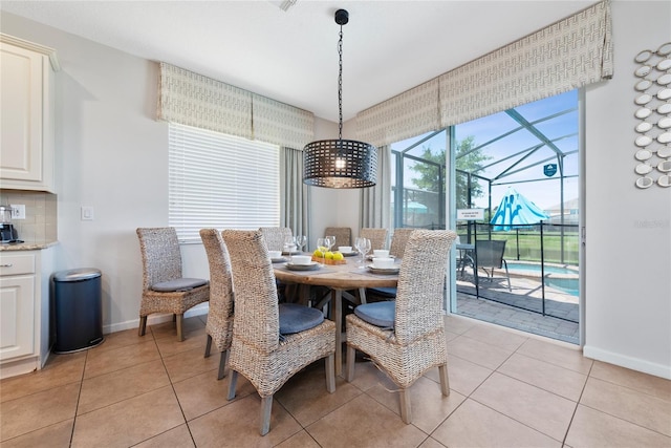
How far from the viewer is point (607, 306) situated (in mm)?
2127

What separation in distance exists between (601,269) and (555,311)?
111 cm

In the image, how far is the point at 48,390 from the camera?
5.61ft

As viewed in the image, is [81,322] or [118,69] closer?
[81,322]

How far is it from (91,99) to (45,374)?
242 cm

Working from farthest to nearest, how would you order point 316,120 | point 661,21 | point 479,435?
1. point 316,120
2. point 661,21
3. point 479,435

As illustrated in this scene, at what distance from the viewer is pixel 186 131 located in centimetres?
320

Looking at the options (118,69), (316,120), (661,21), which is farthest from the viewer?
(316,120)

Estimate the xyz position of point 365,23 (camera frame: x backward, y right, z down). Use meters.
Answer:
(-2.31, 0.26, -1.75)

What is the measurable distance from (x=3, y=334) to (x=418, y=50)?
4.09 metres

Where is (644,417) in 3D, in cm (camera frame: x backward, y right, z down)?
(-150, 175, 109)

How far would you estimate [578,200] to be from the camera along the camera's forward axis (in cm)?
241

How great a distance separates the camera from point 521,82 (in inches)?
98.2

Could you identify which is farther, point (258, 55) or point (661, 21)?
point (258, 55)

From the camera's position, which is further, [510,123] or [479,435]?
[510,123]

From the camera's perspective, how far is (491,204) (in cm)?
312

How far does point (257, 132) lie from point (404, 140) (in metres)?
2.00

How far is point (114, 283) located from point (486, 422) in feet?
11.0

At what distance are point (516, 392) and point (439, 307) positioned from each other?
0.78m

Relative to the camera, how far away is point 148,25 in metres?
2.37

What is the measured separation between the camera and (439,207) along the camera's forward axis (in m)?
3.43

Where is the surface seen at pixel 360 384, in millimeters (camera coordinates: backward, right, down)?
(-1791, 167, 1087)

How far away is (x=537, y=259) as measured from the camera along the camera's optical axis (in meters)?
2.98
